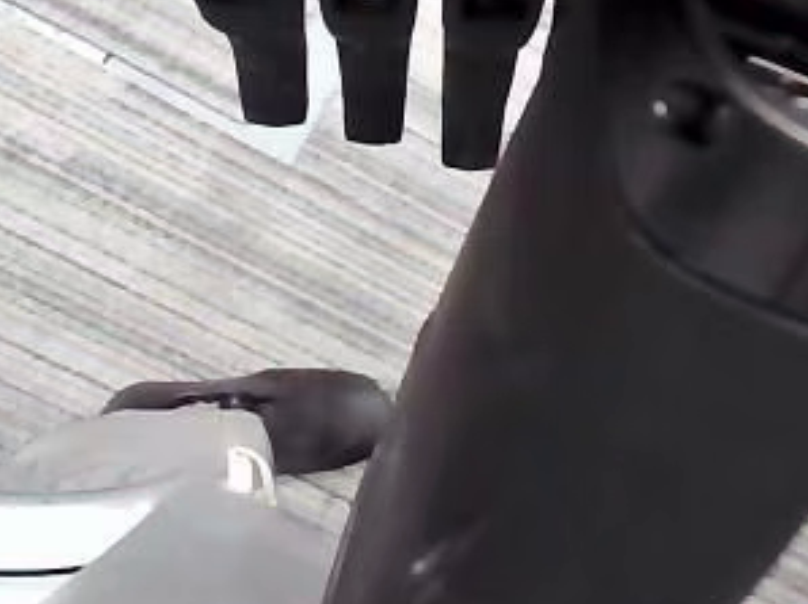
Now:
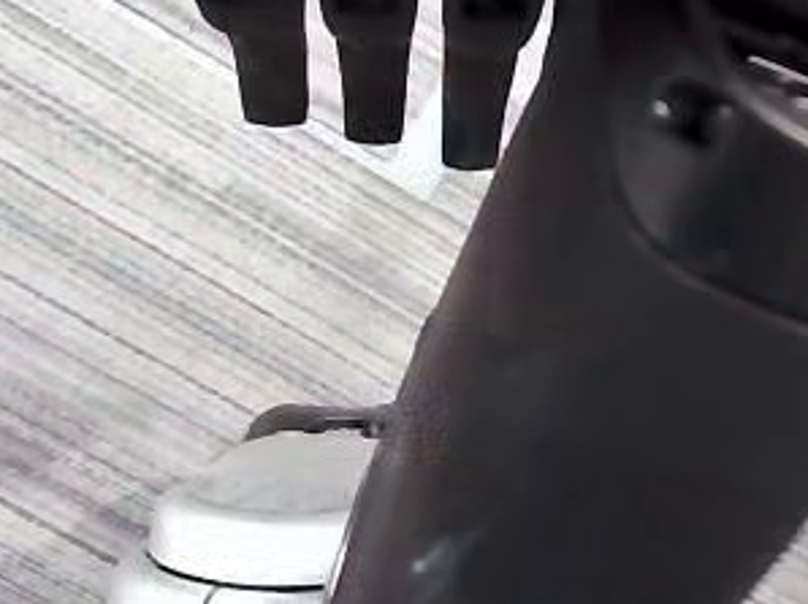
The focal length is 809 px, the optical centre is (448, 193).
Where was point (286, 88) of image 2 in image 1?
on the gripper
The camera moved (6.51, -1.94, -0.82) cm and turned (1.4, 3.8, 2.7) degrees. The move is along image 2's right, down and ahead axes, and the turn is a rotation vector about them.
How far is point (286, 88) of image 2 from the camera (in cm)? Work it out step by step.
Match in image 1: it moves with the camera, so can't triangulate
Estimated depth ≈ 6.3 cm
